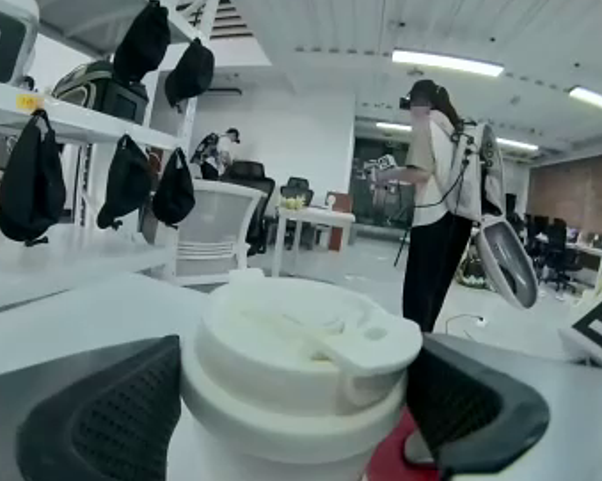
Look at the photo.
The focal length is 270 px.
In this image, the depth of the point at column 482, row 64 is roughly 209.3 cm.
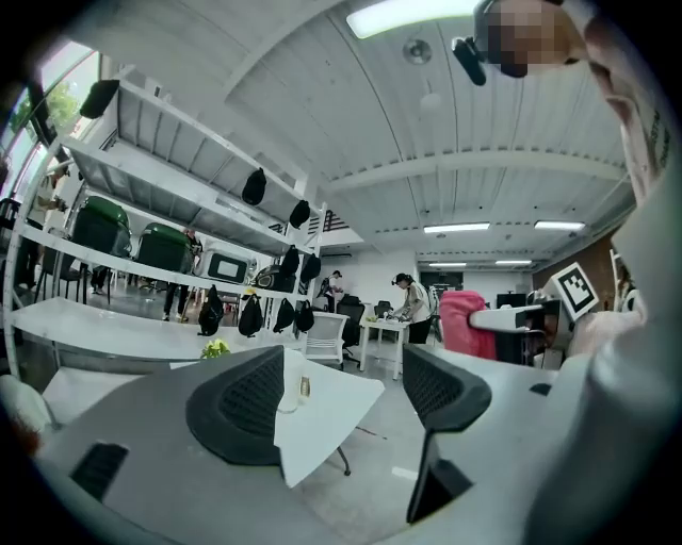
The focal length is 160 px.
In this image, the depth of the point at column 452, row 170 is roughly 183.5 cm.
